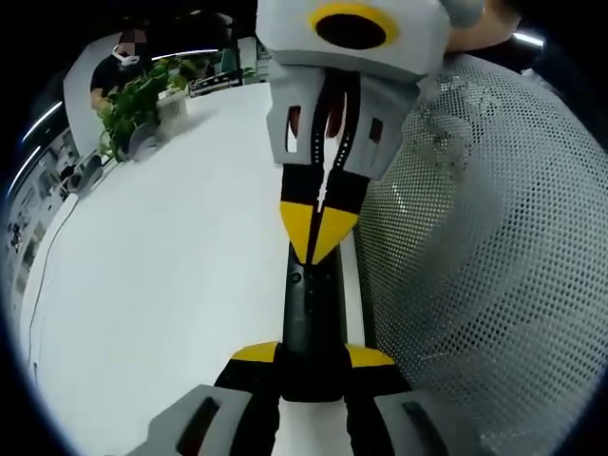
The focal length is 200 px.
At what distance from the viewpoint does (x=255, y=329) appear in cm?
13.0

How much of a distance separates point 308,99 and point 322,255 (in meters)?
0.097

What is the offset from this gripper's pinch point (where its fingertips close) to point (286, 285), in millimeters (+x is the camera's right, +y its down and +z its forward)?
(-18, -21, 16)

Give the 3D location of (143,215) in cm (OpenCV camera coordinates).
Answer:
(-23.9, -4.1, 20.3)

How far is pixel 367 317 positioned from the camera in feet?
0.491

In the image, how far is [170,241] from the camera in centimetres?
17.6

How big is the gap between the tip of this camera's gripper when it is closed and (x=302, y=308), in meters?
0.011

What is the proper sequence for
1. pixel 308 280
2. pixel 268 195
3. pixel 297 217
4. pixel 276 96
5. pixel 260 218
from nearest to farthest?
1. pixel 276 96
2. pixel 297 217
3. pixel 308 280
4. pixel 260 218
5. pixel 268 195

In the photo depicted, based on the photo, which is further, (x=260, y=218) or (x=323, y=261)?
(x=260, y=218)

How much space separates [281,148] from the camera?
10.1cm

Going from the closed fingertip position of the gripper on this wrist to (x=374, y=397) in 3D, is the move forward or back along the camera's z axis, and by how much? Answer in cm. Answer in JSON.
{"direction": "back", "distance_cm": 7.1}

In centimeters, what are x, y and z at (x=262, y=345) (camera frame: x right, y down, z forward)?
(-2.8, 5.3, 9.4)

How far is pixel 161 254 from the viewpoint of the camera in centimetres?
16.6

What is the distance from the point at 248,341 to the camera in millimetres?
125

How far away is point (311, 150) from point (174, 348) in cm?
17.1

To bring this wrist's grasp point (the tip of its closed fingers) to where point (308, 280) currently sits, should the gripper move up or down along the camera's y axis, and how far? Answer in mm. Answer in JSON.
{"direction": "up", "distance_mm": 25}

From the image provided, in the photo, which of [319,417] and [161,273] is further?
[161,273]

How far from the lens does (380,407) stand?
4.6 centimetres

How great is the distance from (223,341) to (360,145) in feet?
0.508

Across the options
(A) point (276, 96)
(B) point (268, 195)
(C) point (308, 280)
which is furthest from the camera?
(B) point (268, 195)

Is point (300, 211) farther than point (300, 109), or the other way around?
point (300, 211)

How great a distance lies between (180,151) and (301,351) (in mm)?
432

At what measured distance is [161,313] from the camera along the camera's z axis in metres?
0.129

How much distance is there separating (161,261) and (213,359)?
0.115 metres

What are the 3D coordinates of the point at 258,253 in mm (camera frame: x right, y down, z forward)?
(-49, 8, 171)

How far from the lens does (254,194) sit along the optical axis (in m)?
0.220

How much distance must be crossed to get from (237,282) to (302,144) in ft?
0.377
